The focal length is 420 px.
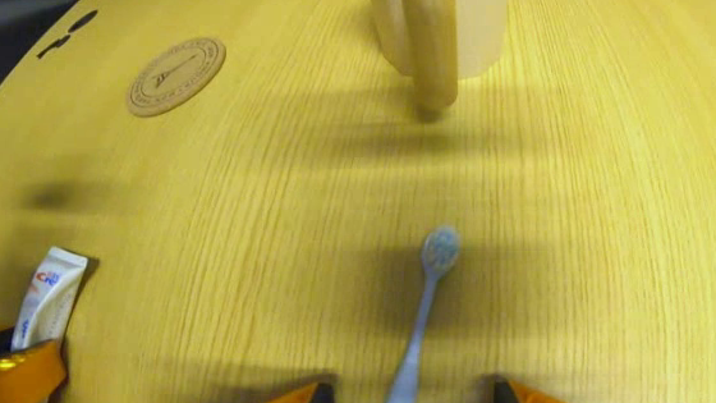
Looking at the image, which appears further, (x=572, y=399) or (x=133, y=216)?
(x=133, y=216)

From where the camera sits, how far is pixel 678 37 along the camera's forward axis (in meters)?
0.217

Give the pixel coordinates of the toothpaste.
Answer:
[44,302]

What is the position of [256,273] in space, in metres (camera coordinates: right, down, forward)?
(-0.049, 0.039, 0.191)

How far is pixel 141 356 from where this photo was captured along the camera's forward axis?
18.0 cm

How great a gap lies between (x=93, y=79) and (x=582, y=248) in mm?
445

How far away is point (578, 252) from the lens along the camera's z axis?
0.161 meters

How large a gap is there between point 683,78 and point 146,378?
1.238 ft

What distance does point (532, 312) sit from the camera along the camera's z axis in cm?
15.3

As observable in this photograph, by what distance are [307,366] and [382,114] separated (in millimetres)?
154

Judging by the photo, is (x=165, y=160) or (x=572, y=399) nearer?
(x=572, y=399)

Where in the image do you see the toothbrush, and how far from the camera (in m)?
(398,398), 0.145 m

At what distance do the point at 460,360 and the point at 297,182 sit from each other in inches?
5.04

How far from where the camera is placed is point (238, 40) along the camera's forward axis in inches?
12.04

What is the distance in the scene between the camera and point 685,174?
16.5cm

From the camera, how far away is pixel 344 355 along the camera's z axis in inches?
6.37

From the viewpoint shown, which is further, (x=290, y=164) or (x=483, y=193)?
(x=290, y=164)

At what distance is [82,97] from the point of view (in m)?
0.328

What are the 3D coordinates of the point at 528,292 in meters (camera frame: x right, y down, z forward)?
(0.071, 0.043, 0.158)

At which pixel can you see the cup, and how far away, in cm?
(436, 1), 13.7 cm

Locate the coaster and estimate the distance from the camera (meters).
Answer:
(175, 76), 0.298 meters
